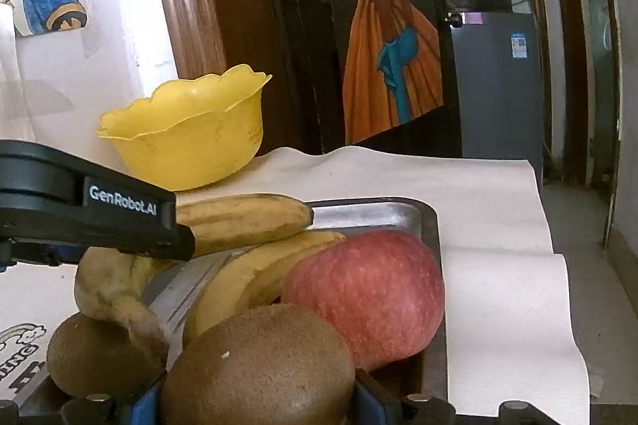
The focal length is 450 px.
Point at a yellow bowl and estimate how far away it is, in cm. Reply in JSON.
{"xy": [185, 137], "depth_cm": 43.1}
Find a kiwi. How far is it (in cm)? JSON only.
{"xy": [254, 400], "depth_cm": 10.8}
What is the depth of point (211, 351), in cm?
11.8
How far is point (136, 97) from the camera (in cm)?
60.8
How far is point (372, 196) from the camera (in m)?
0.403
